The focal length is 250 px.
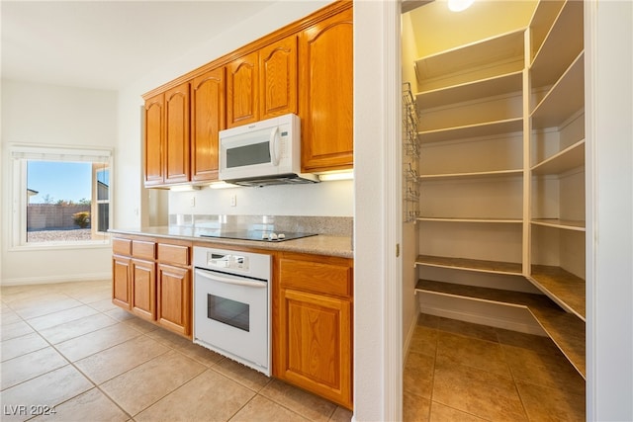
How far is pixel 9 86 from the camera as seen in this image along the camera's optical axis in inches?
134

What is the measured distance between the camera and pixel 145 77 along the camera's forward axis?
3434 mm

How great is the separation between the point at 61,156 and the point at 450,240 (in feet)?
17.3

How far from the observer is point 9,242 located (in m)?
3.42

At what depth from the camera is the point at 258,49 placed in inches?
75.0

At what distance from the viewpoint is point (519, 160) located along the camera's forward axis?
2152 millimetres

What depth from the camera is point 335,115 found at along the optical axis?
161 centimetres

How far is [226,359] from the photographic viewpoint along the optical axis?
1.76 m

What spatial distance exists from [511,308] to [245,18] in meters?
3.61

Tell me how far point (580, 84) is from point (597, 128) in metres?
0.87

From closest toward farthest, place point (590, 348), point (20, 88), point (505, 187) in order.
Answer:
point (590, 348) < point (505, 187) < point (20, 88)

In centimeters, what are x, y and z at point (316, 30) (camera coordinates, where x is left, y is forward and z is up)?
(0, 165, 121)

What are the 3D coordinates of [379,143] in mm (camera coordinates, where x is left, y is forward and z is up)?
(-279, 1097, 298)

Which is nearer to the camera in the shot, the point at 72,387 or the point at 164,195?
the point at 72,387

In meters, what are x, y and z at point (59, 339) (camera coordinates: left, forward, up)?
(2.10, 2.02, -1.05)

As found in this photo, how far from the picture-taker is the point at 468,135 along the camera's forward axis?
224cm

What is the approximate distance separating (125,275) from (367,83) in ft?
8.57

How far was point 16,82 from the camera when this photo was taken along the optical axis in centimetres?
344

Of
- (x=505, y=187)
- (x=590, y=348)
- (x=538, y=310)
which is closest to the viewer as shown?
(x=590, y=348)

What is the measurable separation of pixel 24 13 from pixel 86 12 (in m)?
0.59

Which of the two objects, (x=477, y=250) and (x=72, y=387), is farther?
(x=477, y=250)

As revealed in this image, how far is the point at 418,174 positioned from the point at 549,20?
51.8 inches

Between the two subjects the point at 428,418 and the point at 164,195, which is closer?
the point at 428,418
